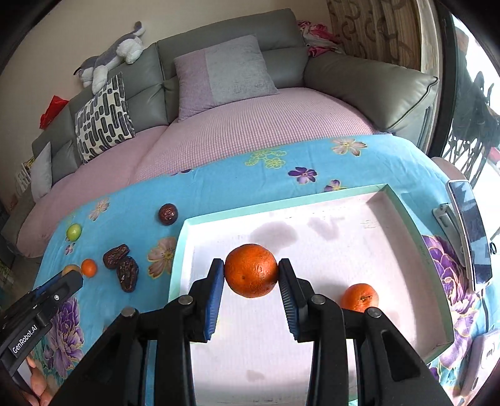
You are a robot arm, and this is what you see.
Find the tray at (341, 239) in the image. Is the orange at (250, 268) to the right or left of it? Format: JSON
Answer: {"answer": "left"}
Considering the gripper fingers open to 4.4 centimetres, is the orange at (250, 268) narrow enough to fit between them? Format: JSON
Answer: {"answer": true}
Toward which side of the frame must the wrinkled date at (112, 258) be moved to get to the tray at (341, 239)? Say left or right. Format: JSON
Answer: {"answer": "right"}
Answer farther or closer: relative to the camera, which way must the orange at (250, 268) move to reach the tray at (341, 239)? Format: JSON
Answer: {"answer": "farther"}
